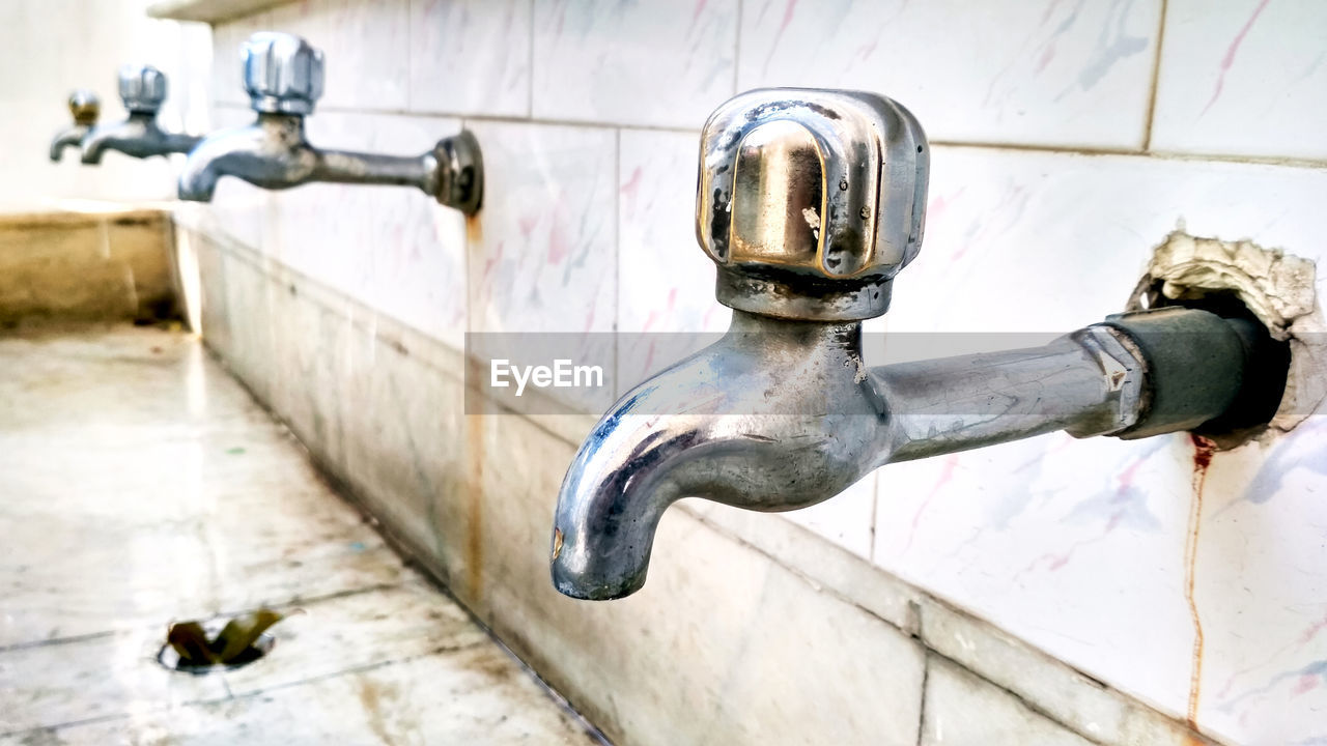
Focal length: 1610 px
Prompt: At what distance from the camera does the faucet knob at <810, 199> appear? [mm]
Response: Its depth is about 305 mm.

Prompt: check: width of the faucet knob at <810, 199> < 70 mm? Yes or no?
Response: Yes.

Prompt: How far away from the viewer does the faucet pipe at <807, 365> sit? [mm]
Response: 326 mm from the camera.

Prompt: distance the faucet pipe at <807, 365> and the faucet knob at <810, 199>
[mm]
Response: That's roughly 37 mm.

